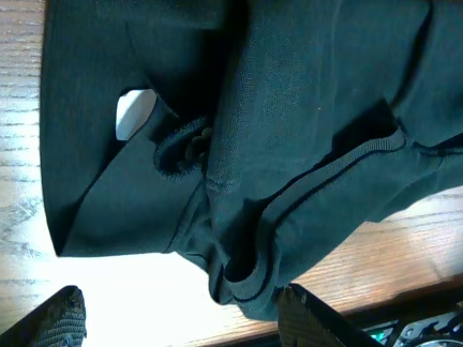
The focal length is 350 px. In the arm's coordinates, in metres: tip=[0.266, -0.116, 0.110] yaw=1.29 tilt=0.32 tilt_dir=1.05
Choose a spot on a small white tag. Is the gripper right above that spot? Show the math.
Small white tag: at (135, 102)
Spot straight below the gripper: (117, 135)
Gap right in the picture: about 0.011 m
Gap up in the picture: about 0.018 m
Picture right, in the arm's axes = (cos(yaw), sin(yaw)) = (cos(1.29), sin(1.29)) = (0.277, 0.961)
Picture up, in the arm's axes = (-sin(yaw), cos(yaw)) = (-0.961, 0.277)
Move = gap right * picture right + gap up * picture up = 0.011 * (0.277, 0.961) + 0.018 * (-0.961, 0.277) = (-0.014, 0.016) m
New position = tip + move = (0.266, -0.116) + (-0.014, 0.016) = (0.252, -0.100) m
Distance to move = sqrt((-0.014)^2 + 0.016^2) = 0.021 m
Lined up (within 0.02 m)? 0.021 >= 0.02, so no
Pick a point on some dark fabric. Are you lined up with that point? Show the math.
Dark fabric: at (338, 109)
Spot straight below the gripper: (117, 135)
Gap right in the picture: about 0.142 m
Gap up in the picture: about 0.002 m
Picture right, in the arm's axes = (cos(yaw), sin(yaw)) = (cos(1.29), sin(1.29)) = (0.277, 0.961)
Picture up, in the arm's axes = (-sin(yaw), cos(yaw)) = (-0.961, 0.277)
Move = gap right * picture right + gap up * picture up = 0.142 * (0.277, 0.961) + 0.002 * (-0.961, 0.277) = (0.037, 0.137) m
New position = tip + move = (0.266, -0.116) + (0.037, 0.137) = (0.303, 0.021) m
Distance to move = sqrt(0.037^2 + 0.137^2) = 0.142 m
Lined up (within 0.02 m)? 0.142 >= 0.02, so no
